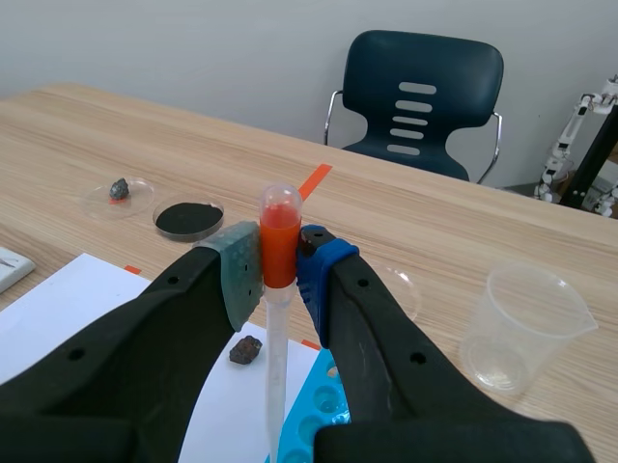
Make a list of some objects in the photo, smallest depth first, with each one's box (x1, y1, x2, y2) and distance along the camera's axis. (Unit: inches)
blue plastic well tray: [277, 349, 350, 463]; 11.8 in
white paper sheet: [0, 255, 318, 463]; 11.8 in
dark brown rock: [230, 336, 263, 365]; 13.1 in
clear plastic beaker: [460, 262, 598, 395]; 13.2 in
white plastic device: [0, 247, 36, 293]; 15.5 in
clear petri dish: [366, 259, 421, 320]; 17.0 in
petri dish with black powder: [153, 195, 224, 242]; 19.3 in
clear petri dish: [81, 177, 154, 220]; 20.0 in
gray rock: [109, 177, 129, 201]; 20.1 in
dark blue chair: [324, 31, 503, 183]; 45.0 in
white plastic device: [534, 74, 618, 217]; 56.8 in

